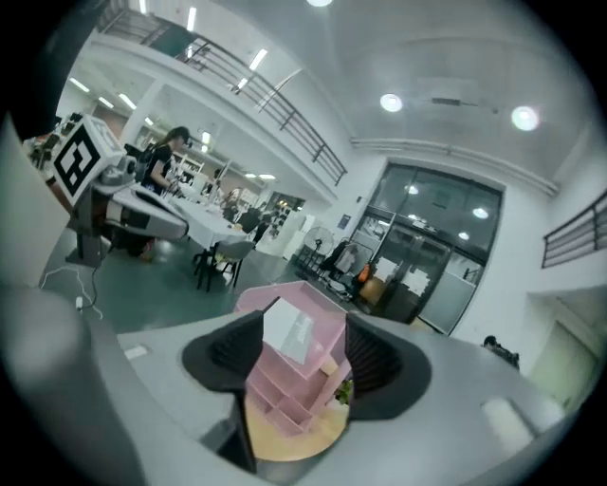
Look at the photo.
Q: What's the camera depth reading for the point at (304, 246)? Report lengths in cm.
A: 460
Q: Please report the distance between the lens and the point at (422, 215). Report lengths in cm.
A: 307
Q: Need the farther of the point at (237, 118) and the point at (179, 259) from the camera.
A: point at (237, 118)
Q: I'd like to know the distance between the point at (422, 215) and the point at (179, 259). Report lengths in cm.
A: 524
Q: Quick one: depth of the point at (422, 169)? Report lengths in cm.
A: 325
